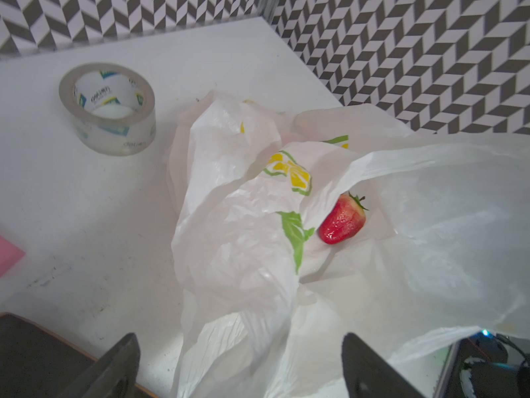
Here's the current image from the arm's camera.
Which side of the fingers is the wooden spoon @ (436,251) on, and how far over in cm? There isn't a wooden spoon in this view.
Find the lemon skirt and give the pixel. This photo doesn't show any lemon skirt.
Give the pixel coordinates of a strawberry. (341,221)
